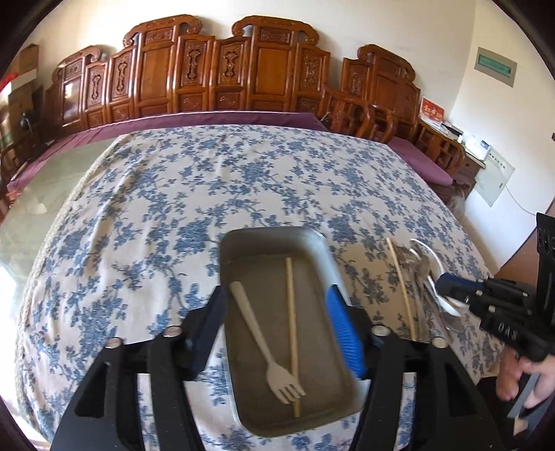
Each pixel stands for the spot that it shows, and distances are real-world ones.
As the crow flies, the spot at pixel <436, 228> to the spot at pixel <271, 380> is 471 mm.
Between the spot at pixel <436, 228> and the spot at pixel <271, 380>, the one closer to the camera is the spot at pixel <271, 380>.
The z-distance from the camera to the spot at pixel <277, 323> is 222 mm.
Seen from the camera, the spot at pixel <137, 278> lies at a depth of 227 mm.
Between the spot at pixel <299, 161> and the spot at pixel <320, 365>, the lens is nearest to the spot at pixel <320, 365>.
